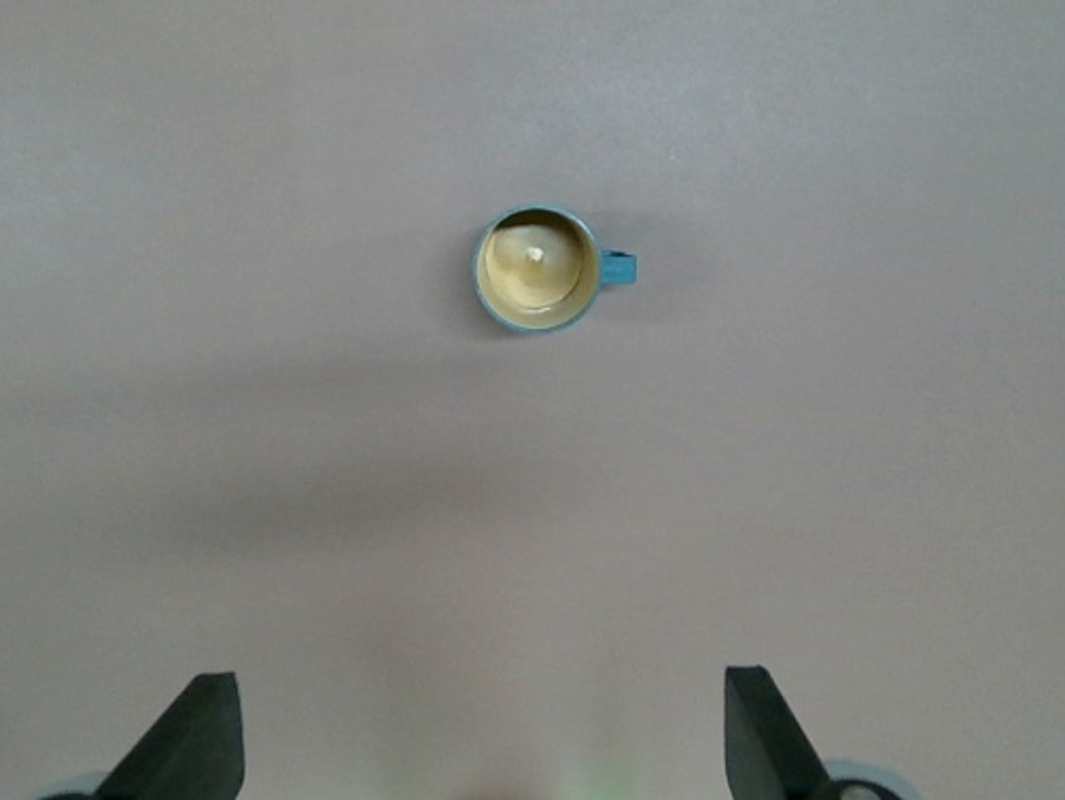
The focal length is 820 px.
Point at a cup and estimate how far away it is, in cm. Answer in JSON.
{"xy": [539, 266], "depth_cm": 60.9}
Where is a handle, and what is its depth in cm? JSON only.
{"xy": [620, 266], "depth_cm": 59.9}
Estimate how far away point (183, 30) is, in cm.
57.5
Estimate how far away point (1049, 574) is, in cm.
66.3
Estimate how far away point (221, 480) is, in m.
0.64
